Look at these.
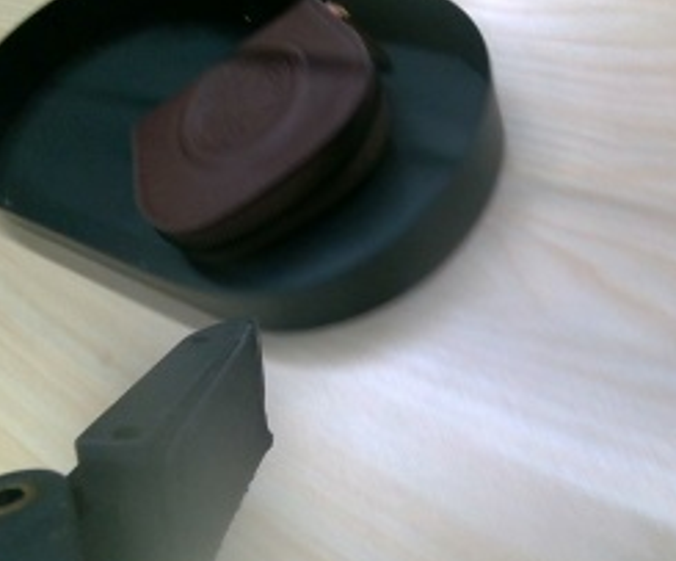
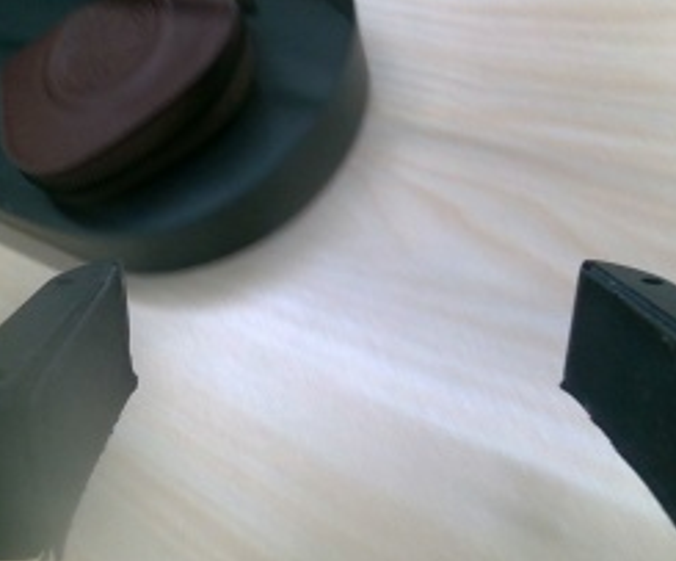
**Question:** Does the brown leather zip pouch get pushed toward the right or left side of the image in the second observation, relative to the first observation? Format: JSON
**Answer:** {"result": "left"}

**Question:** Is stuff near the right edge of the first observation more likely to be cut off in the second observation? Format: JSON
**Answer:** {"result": "no"}

